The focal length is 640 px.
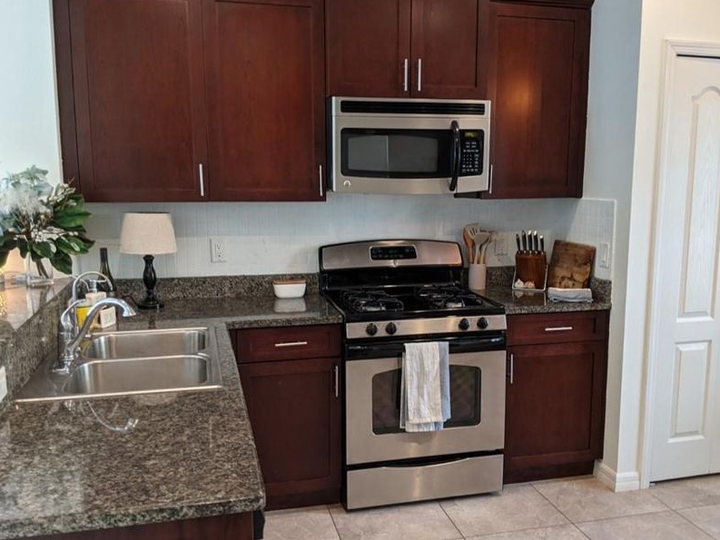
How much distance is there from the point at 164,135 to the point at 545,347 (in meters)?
2.04

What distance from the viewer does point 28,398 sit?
1.73 metres

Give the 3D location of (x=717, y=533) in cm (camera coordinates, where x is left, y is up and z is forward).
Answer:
(-155, -114, 275)

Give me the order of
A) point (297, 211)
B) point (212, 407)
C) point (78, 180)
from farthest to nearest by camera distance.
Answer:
point (297, 211) → point (78, 180) → point (212, 407)

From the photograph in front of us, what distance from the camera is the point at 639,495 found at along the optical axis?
3088 millimetres

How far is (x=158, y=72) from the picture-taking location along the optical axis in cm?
281

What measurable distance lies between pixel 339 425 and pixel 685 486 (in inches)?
70.0

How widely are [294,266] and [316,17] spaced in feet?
4.05

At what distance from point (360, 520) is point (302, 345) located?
2.73ft

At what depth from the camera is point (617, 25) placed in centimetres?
301

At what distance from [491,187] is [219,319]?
59.2 inches

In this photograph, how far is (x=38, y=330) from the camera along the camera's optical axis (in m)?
2.02

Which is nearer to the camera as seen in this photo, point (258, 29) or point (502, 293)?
point (258, 29)

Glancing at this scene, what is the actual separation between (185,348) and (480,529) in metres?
1.50

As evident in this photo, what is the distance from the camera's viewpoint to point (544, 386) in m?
3.14

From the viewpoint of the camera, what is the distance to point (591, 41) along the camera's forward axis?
321 cm

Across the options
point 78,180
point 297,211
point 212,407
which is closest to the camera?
point 212,407

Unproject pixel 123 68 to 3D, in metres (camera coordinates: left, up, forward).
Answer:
(1.03, 0.88, 2.78)

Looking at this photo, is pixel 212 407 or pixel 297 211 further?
pixel 297 211

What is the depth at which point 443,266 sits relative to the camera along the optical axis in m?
3.47

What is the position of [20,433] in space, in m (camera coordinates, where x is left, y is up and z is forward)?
(0.80, -0.39, 1.52)

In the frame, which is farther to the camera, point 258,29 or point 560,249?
point 560,249

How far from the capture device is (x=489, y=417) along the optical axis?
9.91 feet
